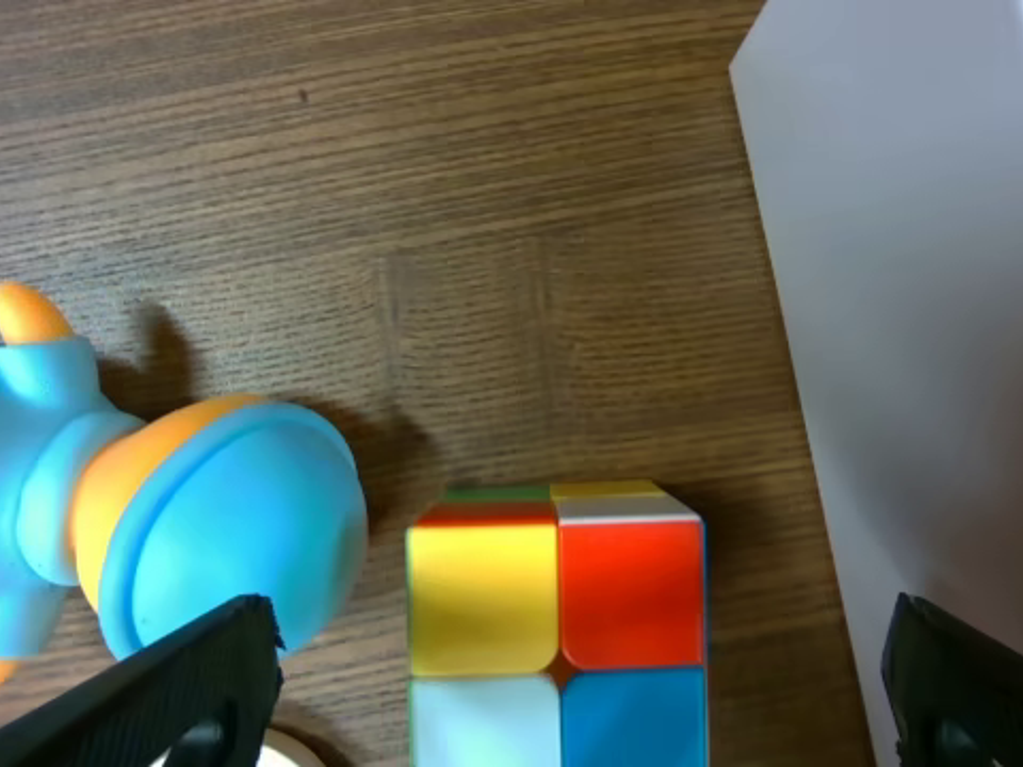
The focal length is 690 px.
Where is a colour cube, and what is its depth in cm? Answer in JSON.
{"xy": [557, 567], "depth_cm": 11.5}
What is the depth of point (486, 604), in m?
0.12
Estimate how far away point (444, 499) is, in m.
0.15
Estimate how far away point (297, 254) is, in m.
0.16
